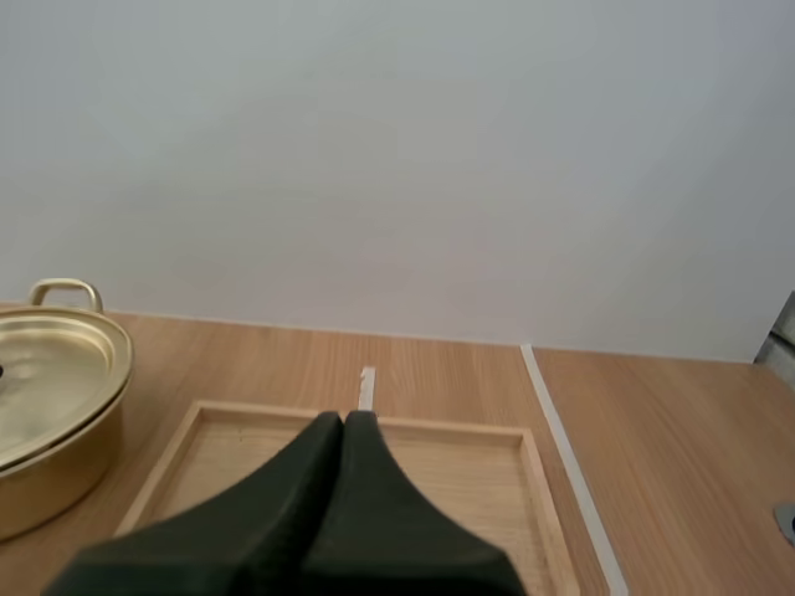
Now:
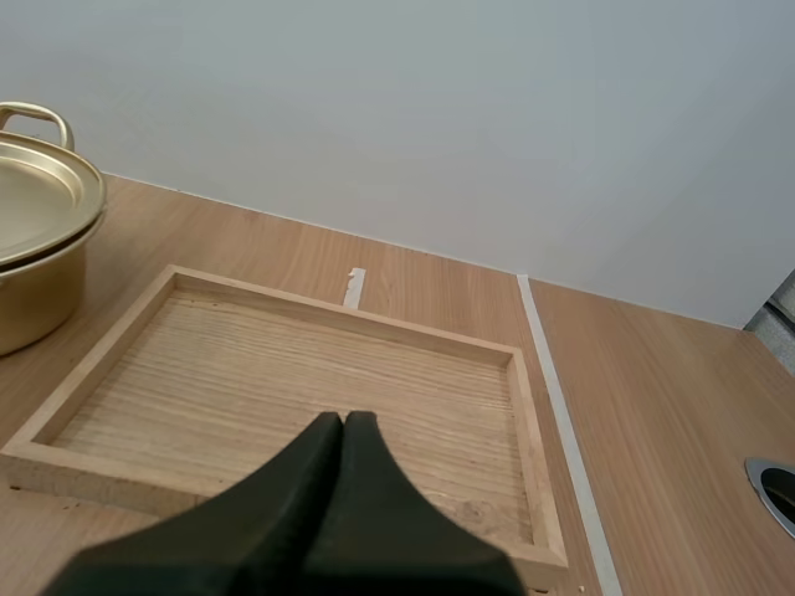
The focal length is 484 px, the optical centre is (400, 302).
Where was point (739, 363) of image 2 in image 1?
[754, 400]
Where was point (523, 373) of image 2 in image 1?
[534, 453]
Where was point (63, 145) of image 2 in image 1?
[93, 308]
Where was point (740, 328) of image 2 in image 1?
[751, 361]
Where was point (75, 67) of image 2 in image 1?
[97, 230]
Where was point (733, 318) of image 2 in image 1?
[742, 352]
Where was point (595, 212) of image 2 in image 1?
[582, 279]
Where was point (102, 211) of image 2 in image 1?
[132, 369]
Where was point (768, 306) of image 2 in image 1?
[773, 335]
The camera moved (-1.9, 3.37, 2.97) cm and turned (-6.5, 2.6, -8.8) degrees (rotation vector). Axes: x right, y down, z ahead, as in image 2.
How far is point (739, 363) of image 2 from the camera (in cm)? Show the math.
In image 1: (754, 400)
Lens distortion: small
Corrected for the turn = (754, 400) rotated by (6.5, -2.6, 8.8) degrees = (700, 390)
Disparity in x = 700 - 739 = -39 px
Pixels from centre = 700 - 400 = 300 px
Depth = (focal length · move right - pixels from centre · move ahead) / disparity = (484 · (-1.9) - 300 · 2.97) / (-39) = (-919.6 - 891) / (-39) = -1810.6 / (-39) = 46.4 cm
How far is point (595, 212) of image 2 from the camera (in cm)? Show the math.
In image 1: (582, 279)
Lens distortion: small
Corrected for the turn = (582, 279) rotated by (6.5, -2.6, 8.8) degrees = (564, 251)
Disparity in y = 251 - 212 = 39 px
Pixels from centre = 251 - 302 = -51 px
Depth = (focal length · move down - pixels from centre · move ahead) / disparity = (484 · 3.37 - (-51) · 2.97) / 39 = (1631.08 - (-151.47)) / 39 = 1782.55 / 39 = 45.7 cm
